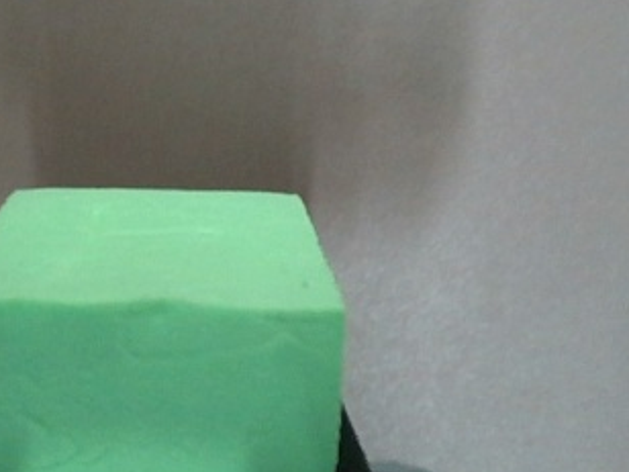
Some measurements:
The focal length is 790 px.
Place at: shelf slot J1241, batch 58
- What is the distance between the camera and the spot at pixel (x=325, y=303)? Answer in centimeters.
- 11.1 centimetres
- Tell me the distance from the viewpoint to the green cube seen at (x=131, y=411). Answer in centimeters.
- 11.1 centimetres
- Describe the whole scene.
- A bright green block fills the lower left of the view, with its lighter face above a darker, slightly wrinkled one. Behind it is a plain grey surface with soft shadows toward the top, and a small dark shape shows beside the block at the bottom edge.
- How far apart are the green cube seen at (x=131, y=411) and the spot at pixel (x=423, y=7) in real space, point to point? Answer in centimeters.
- 11.8 centimetres
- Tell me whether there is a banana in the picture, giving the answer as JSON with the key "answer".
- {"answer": "no"}
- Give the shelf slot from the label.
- Shelf slot J1241
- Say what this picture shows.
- A close-up of a green block with a slightly creased surface in front of a plain grey surface.
